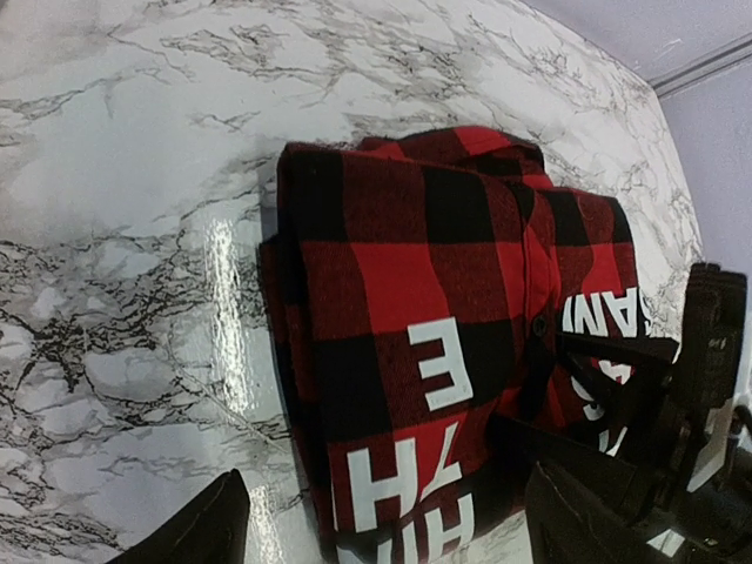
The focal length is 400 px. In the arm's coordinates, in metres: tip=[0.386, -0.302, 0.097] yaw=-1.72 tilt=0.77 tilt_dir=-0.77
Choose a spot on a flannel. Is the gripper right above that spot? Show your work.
Flannel: at (429, 263)
Spot straight below the gripper: (319, 454)
Error right in the picture ≈ 0.050 m
Error up in the picture ≈ 0.076 m
Picture right, in the arm's axes = (cos(yaw), sin(yaw)) = (cos(-1.72), sin(-1.72)) = (-0.149, -0.989)
Picture up, in the arm's axes = (-sin(yaw), cos(yaw)) = (0.989, -0.149)
Move = error right · picture right + error up · picture up = 0.050 · (-0.149, -0.989) + 0.076 · (0.989, -0.149) = (0.068, -0.061) m
New position = tip + move = (0.386, -0.302) + (0.068, -0.061) = (0.454, -0.363) m
Length of the move = √(0.068² + (-0.061)²) = 0.091 m
Lined up (within 0.02 m)? 0.091 ≥ 0.02, so no
